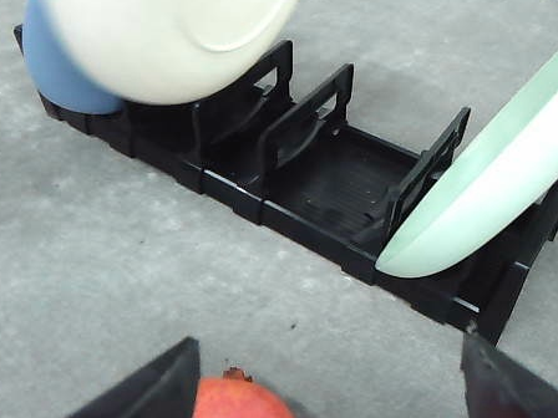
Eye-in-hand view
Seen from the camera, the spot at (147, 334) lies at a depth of 13.4 in.
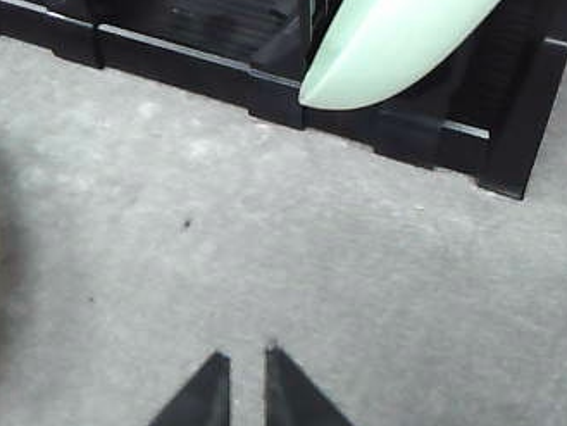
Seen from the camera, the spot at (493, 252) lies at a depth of 10.5 in.
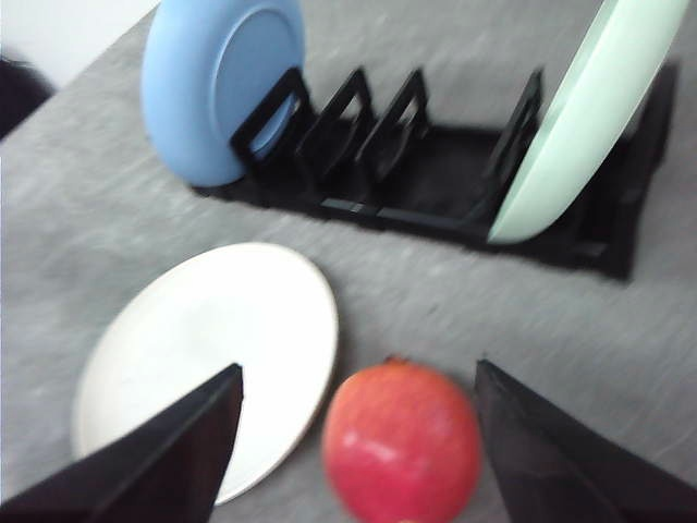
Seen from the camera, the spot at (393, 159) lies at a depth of 15.5 in.
